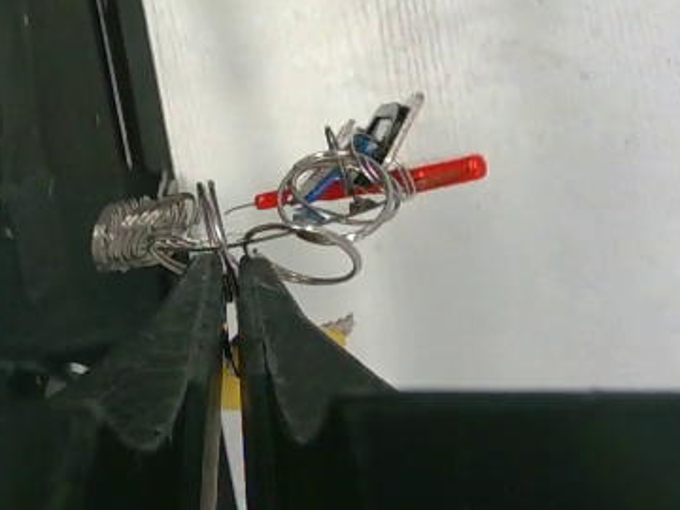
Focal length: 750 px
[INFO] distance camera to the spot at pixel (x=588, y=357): 388 mm
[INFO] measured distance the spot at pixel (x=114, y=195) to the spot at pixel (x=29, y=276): 61 mm
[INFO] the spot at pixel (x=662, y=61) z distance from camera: 371 mm
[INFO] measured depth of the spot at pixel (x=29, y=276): 369 mm
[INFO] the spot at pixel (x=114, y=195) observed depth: 367 mm
